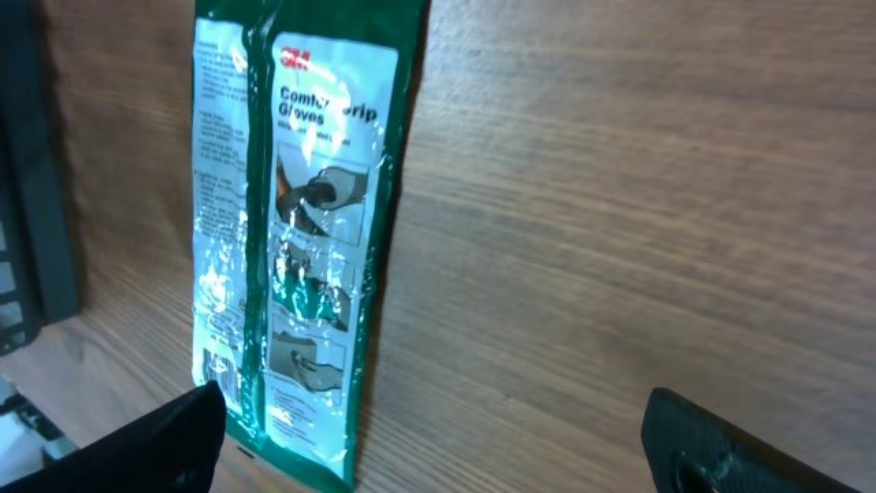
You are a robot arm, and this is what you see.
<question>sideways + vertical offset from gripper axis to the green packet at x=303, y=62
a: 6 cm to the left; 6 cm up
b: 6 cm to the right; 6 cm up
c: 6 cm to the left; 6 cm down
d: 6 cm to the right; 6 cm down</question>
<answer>a</answer>
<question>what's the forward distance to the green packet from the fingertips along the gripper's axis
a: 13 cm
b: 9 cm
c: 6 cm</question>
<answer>a</answer>
